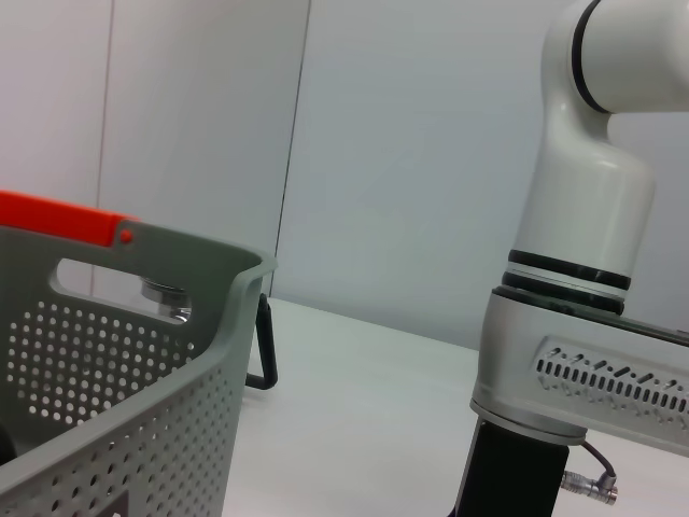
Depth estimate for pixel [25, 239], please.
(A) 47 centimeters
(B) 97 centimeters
A
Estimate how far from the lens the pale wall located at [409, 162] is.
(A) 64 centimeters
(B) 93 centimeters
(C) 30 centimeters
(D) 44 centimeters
B
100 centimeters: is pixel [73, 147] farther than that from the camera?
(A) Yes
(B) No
B
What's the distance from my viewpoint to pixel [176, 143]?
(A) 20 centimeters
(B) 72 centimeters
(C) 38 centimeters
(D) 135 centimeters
B
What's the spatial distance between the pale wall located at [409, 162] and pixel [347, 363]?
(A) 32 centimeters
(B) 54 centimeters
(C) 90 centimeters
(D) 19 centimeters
A
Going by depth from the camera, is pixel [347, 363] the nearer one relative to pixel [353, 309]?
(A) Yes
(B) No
A
